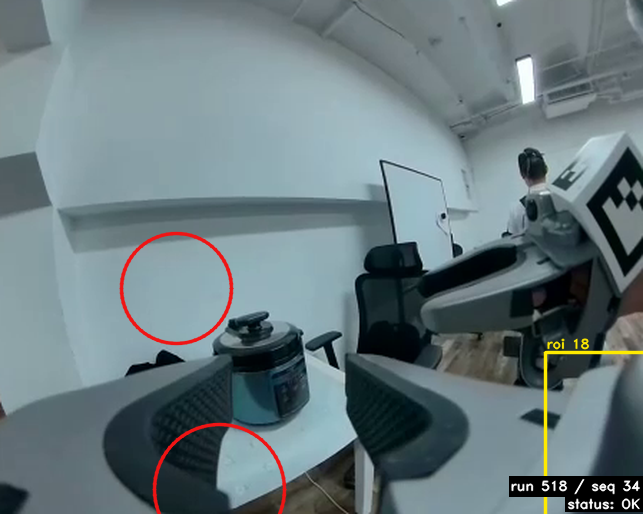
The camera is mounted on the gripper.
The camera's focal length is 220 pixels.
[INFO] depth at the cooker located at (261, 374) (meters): 0.45
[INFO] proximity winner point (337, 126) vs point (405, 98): point (337, 126)
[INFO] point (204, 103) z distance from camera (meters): 0.78
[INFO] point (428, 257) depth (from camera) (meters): 1.70
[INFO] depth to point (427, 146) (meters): 2.48
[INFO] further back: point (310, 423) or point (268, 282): point (268, 282)
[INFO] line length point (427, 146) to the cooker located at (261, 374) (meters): 3.02
